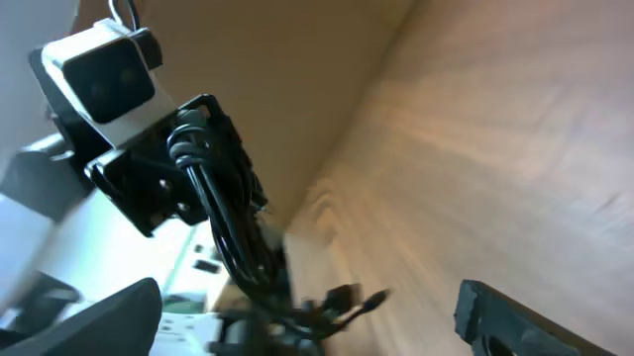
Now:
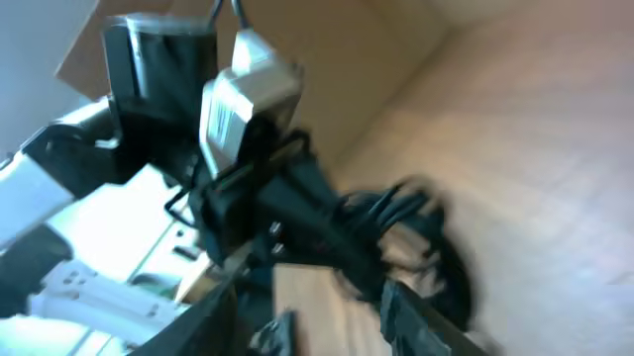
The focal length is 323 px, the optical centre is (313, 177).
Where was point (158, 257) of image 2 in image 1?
[184, 275]
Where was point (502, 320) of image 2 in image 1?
[503, 268]
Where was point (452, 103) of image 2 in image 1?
[430, 64]
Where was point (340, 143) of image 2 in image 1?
[331, 128]
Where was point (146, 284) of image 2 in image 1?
[177, 303]
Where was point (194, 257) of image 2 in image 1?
[215, 269]
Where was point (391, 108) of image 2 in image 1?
[375, 83]
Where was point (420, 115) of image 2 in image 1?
[402, 83]
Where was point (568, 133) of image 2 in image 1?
[542, 68]
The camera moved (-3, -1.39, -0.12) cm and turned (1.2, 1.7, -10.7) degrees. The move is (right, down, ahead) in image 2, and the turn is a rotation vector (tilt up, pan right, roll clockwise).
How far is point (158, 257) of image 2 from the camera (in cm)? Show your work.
Match in image 1: (184, 275)
Lens distortion: small
Without the rotation = (184, 275) rotated by (-1.2, -1.7, 10.7) degrees = (155, 257)
Shift in x = 155 − 158 = -3 px, too small to triangulate
Depth ≈ 242.1 cm
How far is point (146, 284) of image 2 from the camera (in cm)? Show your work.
Match in image 1: (177, 303)
Lens distortion: small
Without the rotation = (177, 303) rotated by (-1.2, -1.7, 10.7) degrees = (142, 284)
Shift in x = 142 − 146 = -4 px, too small to triangulate
Depth ≈ 241.7 cm
